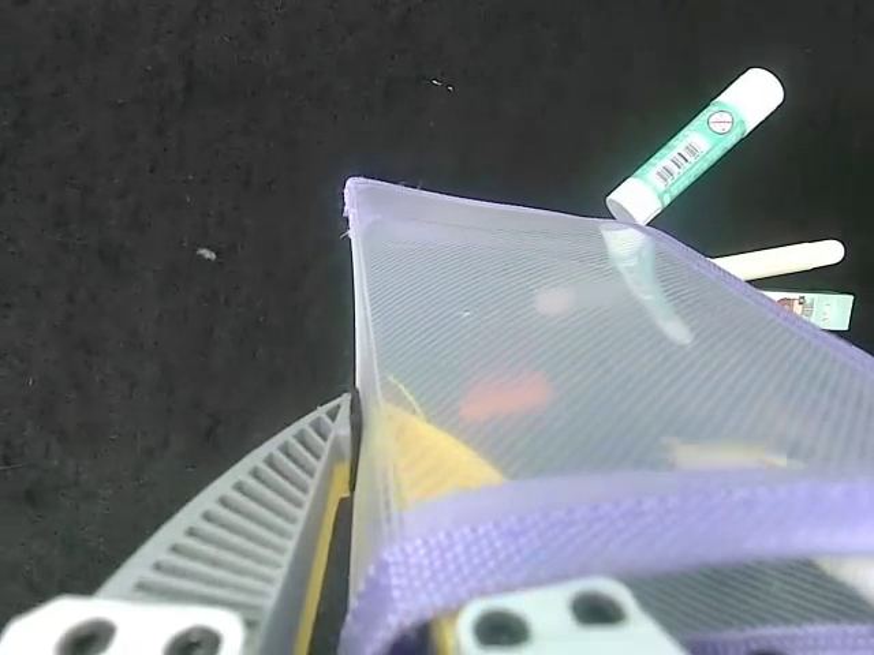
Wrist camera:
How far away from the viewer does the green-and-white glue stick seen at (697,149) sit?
Around 26.6 cm.
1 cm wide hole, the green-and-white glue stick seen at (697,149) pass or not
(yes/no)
No.
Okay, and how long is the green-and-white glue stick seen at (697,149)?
About 8.7 cm, I think.
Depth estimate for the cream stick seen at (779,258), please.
Looks like 27.6 cm.
